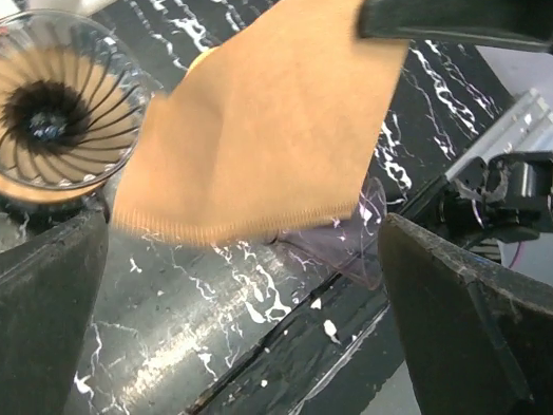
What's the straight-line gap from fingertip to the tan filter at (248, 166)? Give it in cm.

2.0

